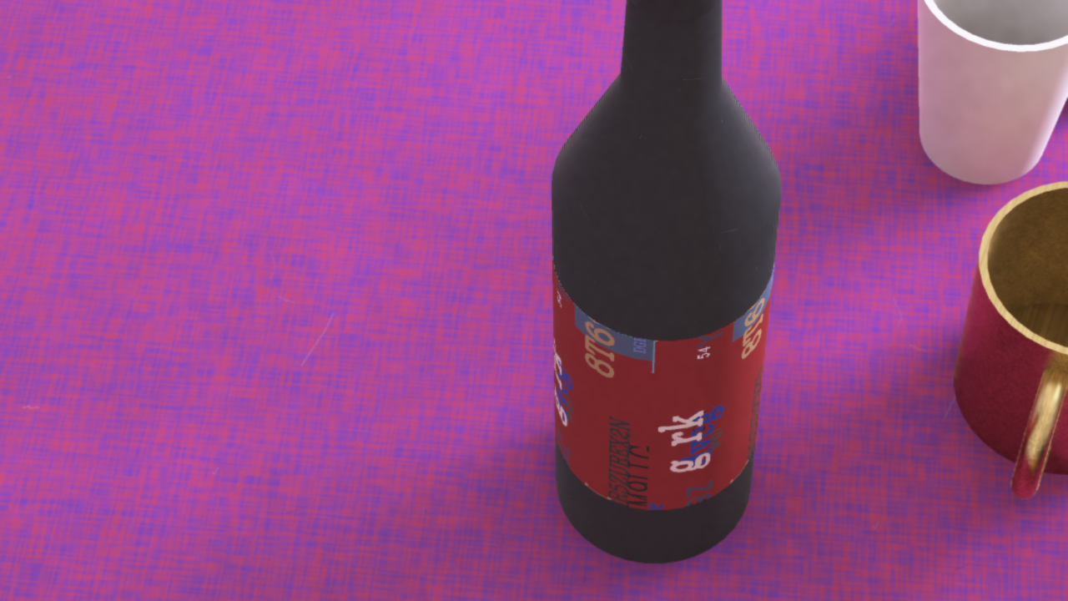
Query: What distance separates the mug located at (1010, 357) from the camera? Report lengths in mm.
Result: 957
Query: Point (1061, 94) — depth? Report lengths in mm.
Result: 1039
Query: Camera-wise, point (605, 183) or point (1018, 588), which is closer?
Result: point (605, 183)
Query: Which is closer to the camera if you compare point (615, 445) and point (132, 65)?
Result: point (615, 445)
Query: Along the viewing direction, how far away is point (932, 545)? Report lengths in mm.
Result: 982
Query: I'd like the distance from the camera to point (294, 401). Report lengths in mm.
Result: 1025
